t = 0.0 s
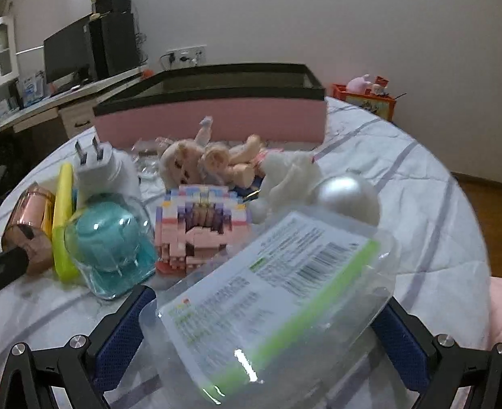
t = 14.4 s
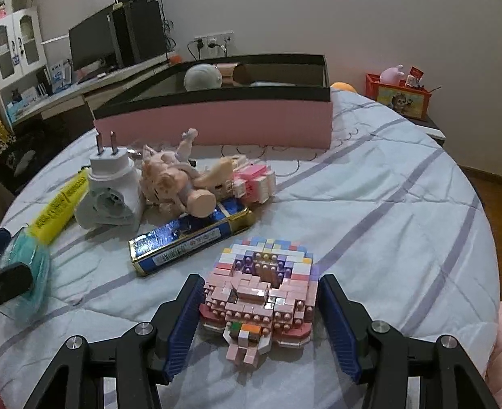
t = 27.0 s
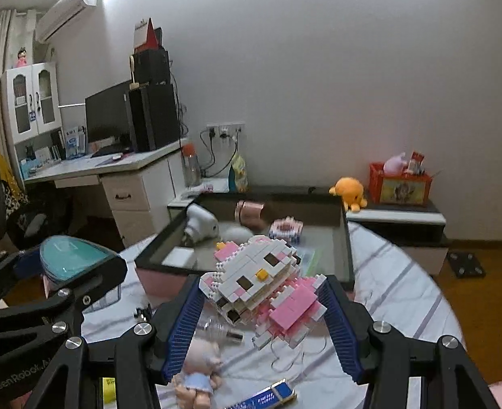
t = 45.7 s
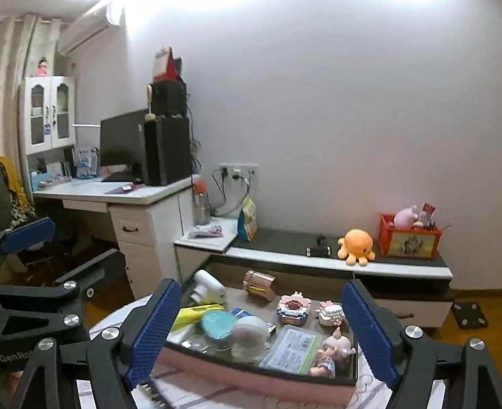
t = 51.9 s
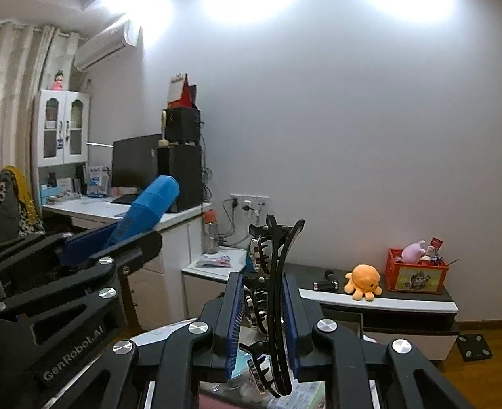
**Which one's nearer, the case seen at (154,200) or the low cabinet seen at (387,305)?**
The case, I think.

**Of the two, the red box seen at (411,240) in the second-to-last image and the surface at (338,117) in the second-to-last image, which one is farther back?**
I'd go with the surface at (338,117) in the second-to-last image.

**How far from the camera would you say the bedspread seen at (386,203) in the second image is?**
Looks like 15.5 cm.

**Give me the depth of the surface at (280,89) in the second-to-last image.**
I'd say 126.3 cm.

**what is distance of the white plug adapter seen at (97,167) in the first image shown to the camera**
The white plug adapter seen at (97,167) in the first image shown sits about 13.4 cm away.

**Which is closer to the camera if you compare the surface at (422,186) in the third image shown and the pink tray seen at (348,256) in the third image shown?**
Closer: the pink tray seen at (348,256) in the third image shown

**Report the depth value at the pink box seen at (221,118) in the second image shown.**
22.6 cm or so.

